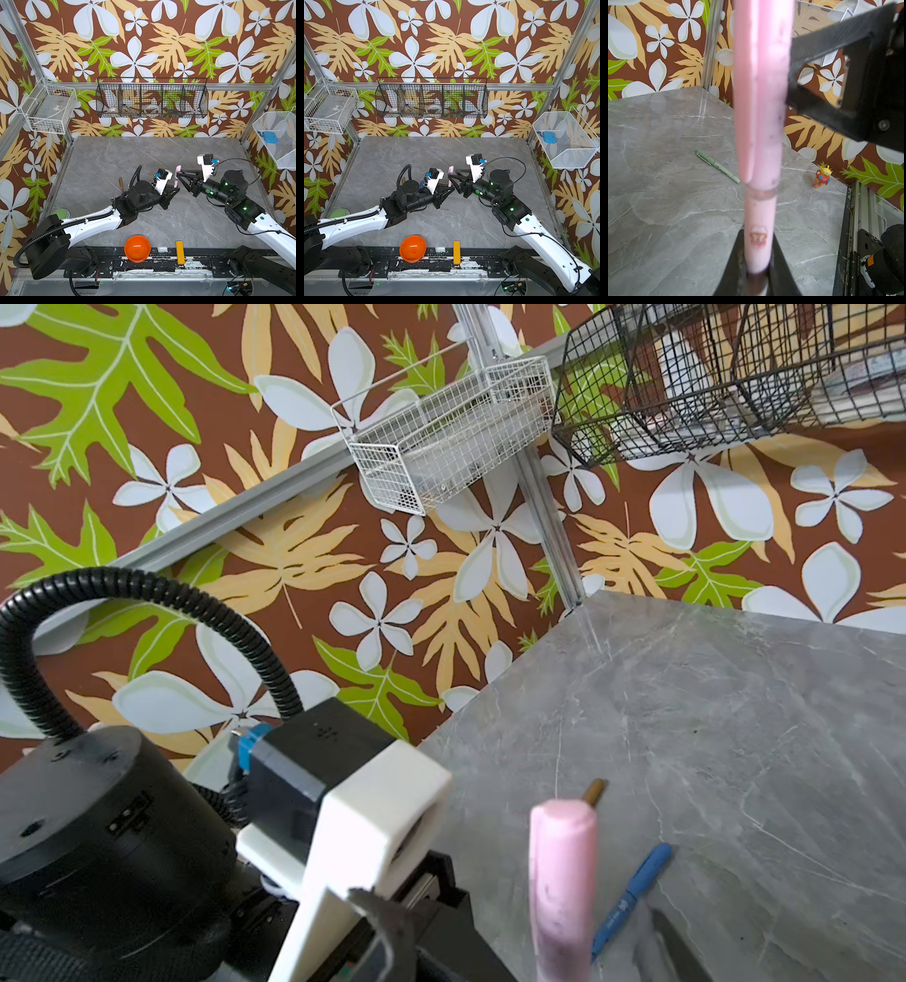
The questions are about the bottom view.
Q1. Give the lateral move that would center the gripper on the cap near <561, 892>.
A1. About 0.9 cm to the right.

Q2. The blue pen near <632, 898> sideways from the fingers: how far?
A2. Approximately 10.5 cm to the right.

Q3. What is the vertical displacement of the cap near <561, 892> from the gripper axis in the gripper's own frame?
A3. 0.8 cm up relative to the gripper axis.

Q4. What is the depth gap between the gripper fingertips and the blue pen near <632, 898>, along the approach direction only?
A4. 22.3 cm in the pointing direction.

